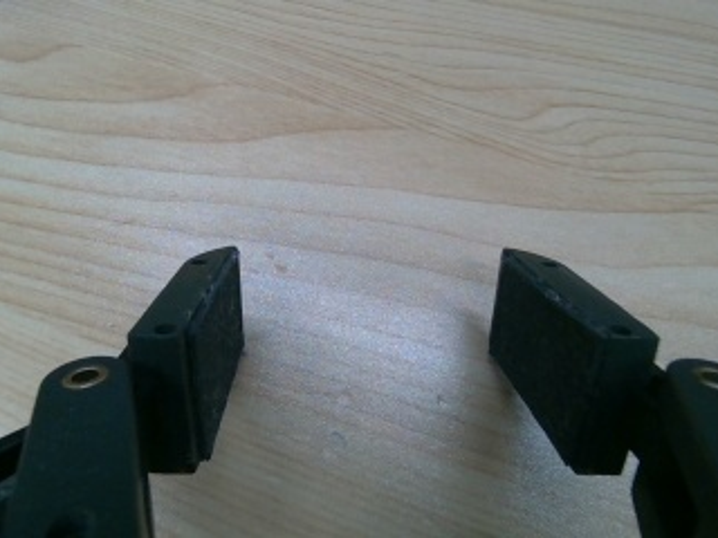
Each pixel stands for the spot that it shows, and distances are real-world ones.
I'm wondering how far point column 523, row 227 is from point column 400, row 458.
0.065 m.
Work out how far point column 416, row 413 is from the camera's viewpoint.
0.101 m.
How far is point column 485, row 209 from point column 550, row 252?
0.019 m.
